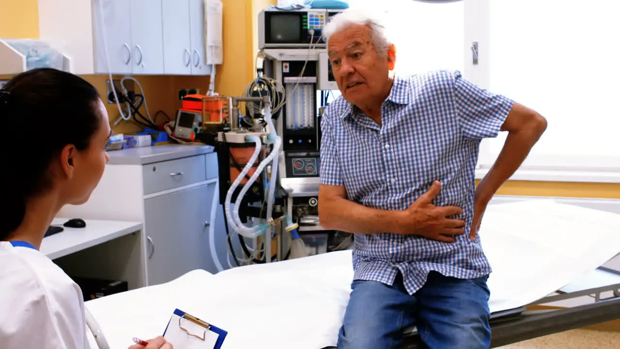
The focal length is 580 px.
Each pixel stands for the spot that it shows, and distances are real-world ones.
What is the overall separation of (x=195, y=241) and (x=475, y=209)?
194cm

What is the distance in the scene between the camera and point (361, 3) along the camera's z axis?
3.71m

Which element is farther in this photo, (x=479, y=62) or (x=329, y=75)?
(x=479, y=62)

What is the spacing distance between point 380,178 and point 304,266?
0.59 m

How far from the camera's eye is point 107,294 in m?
2.46

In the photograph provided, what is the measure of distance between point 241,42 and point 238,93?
0.35 metres

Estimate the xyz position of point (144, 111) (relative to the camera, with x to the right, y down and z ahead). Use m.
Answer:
(-1.08, -0.41, 3.77)

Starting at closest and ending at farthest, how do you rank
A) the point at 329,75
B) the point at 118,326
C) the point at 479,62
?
the point at 118,326 → the point at 329,75 → the point at 479,62

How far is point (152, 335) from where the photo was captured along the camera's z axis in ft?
5.18

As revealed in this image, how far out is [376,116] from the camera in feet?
5.85

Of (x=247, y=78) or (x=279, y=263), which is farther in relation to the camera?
(x=247, y=78)

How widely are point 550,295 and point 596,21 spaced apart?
207 centimetres

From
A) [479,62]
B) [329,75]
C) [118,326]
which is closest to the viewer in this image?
[118,326]

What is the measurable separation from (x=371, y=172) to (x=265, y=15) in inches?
59.5

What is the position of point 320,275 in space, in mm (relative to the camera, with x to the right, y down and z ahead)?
(39, 357, 2057)

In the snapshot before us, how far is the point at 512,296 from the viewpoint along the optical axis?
1828mm

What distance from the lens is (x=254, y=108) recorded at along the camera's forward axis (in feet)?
9.67

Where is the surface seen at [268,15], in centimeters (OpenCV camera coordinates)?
(-21, -81, 295)

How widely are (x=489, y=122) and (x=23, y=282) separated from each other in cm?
130

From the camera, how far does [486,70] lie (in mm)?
3484

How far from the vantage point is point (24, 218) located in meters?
0.93

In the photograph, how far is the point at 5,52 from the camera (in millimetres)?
2547

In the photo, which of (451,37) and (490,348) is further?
(451,37)
